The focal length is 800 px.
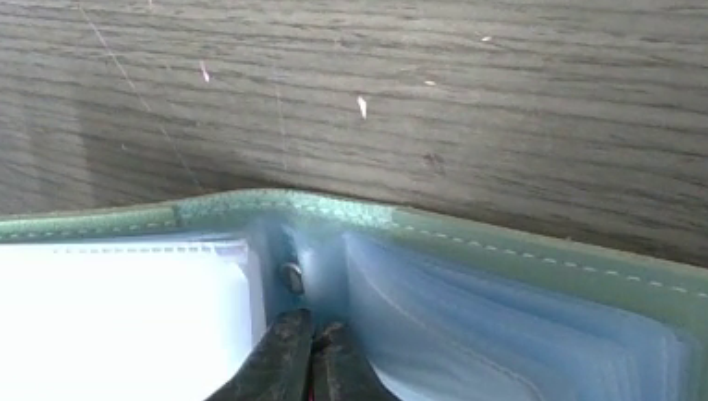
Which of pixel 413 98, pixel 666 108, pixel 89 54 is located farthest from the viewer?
pixel 89 54

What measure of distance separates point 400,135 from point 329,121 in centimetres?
1.4

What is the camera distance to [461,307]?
123 mm

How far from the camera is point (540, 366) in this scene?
117 mm

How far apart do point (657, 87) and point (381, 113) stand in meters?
0.04

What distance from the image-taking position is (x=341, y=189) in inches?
5.42

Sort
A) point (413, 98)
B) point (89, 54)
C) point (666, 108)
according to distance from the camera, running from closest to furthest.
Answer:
point (666, 108), point (413, 98), point (89, 54)

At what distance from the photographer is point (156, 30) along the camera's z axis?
0.15 metres

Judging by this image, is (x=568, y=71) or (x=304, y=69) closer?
(x=568, y=71)

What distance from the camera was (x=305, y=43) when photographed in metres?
0.13

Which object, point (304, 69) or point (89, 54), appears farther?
point (89, 54)

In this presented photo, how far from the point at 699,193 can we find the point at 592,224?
15 millimetres

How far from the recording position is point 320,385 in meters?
0.12

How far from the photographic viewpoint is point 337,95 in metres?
0.13

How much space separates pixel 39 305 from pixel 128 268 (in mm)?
18

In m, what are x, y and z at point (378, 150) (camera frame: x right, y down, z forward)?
(0.004, -0.008, 0.130)

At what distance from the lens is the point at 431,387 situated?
5.08 inches

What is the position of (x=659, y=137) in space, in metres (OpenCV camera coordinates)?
(0.039, -0.008, 0.104)

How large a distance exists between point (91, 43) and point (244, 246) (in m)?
0.06

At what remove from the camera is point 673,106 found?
101 mm

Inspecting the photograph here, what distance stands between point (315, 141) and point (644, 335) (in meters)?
0.06

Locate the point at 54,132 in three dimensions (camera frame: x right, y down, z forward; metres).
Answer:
(-0.069, -0.016, 0.182)

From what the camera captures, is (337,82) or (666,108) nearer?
(666,108)
